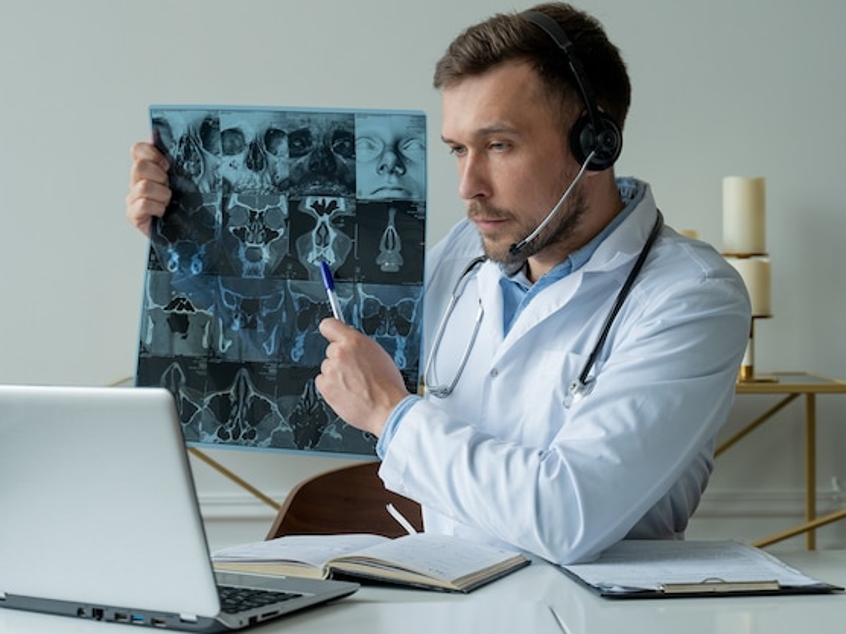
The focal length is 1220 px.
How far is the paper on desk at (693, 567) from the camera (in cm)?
145.3
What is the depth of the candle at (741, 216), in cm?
293.0
